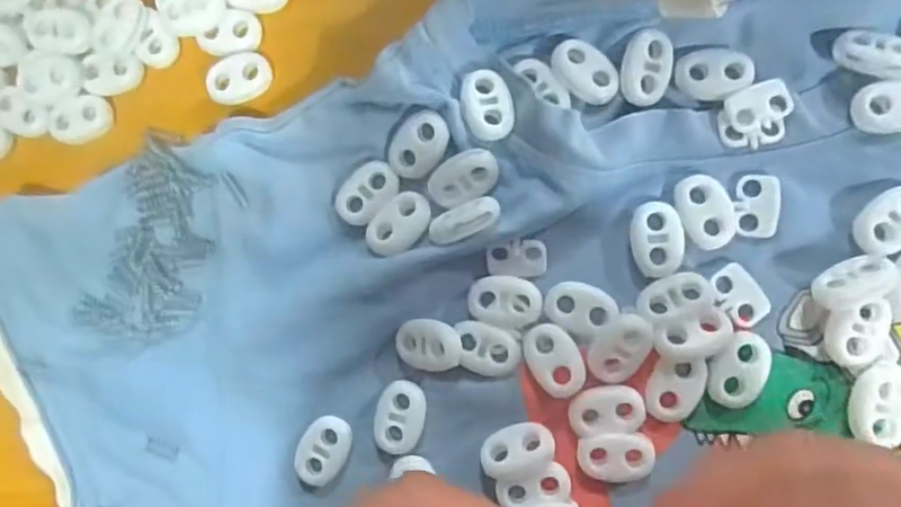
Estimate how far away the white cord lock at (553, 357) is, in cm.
20.1
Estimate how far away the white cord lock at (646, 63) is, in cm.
20.1
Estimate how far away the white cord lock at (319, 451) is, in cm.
21.1
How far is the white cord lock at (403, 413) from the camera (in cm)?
21.1
